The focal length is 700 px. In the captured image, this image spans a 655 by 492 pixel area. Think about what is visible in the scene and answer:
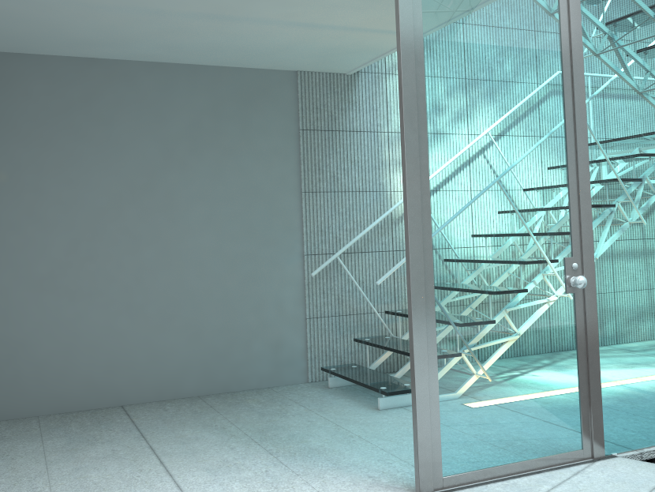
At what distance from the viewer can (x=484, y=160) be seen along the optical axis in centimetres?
266

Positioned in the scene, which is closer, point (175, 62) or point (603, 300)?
point (603, 300)

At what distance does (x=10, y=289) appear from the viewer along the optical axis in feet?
12.4

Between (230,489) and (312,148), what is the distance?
95.7 inches

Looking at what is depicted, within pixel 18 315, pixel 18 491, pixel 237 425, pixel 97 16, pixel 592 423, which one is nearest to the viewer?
pixel 18 491

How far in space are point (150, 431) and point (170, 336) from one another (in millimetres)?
777

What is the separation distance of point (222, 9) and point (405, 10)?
107 centimetres

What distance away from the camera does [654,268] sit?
3.02 meters

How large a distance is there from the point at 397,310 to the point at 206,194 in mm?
1438

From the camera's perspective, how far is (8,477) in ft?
9.34

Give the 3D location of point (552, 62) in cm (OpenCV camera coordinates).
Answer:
(91, -74, 281)

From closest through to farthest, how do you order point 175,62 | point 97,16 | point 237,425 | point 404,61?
point 404,61
point 97,16
point 237,425
point 175,62

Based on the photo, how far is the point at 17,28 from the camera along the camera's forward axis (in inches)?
132

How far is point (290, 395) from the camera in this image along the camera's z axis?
4.16 meters

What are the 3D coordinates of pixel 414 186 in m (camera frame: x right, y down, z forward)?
(0.31, -0.21, 2.52)

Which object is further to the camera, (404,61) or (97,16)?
(97,16)

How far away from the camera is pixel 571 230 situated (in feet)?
9.30

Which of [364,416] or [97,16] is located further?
[364,416]

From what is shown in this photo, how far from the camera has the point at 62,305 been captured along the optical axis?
12.8ft

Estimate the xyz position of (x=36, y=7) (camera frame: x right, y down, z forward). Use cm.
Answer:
(-131, -107, 306)

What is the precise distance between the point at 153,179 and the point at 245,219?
62 cm

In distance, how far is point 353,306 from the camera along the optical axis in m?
4.63

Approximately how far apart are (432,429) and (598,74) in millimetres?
1596
